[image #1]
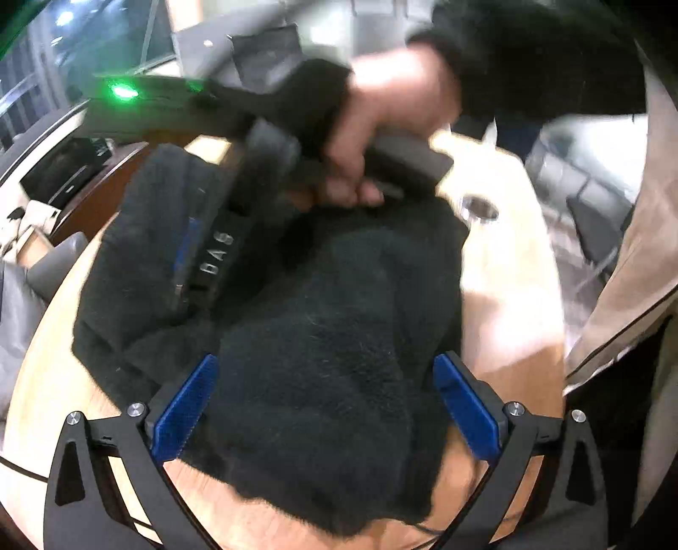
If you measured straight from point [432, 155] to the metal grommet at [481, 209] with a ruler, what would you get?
218 mm

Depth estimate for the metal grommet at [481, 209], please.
297 mm

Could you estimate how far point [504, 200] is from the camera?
310 mm

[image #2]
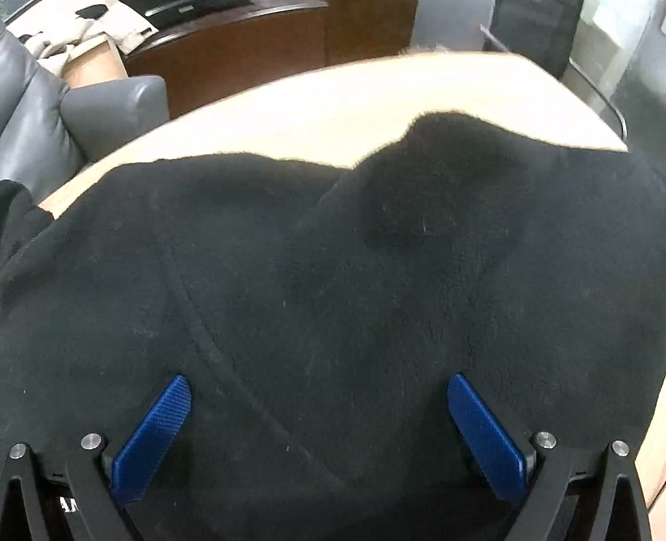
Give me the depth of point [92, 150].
528 mm

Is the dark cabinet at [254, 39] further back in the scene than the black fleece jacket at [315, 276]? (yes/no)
yes

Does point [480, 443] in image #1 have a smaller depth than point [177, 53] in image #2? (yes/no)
yes

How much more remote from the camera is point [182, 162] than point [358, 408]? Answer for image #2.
41 mm

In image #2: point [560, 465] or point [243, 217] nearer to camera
point [560, 465]

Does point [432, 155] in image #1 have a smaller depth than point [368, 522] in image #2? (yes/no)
no

